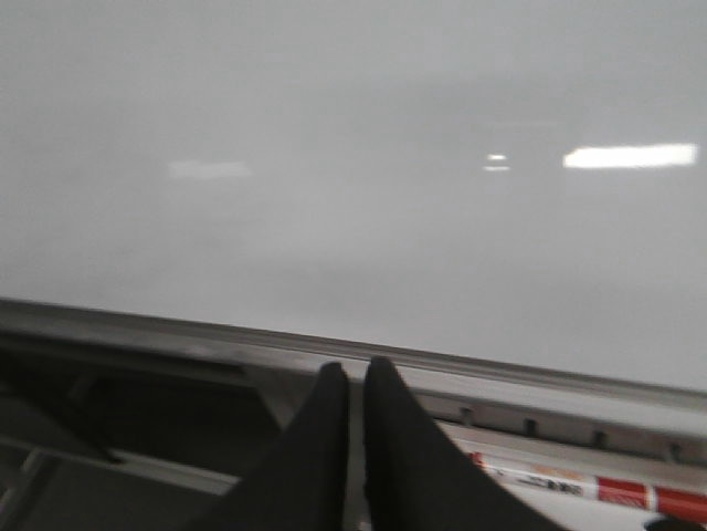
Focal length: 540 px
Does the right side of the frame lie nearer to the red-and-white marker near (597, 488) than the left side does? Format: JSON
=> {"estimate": "yes"}
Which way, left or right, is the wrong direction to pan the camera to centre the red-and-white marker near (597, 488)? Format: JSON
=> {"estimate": "left"}
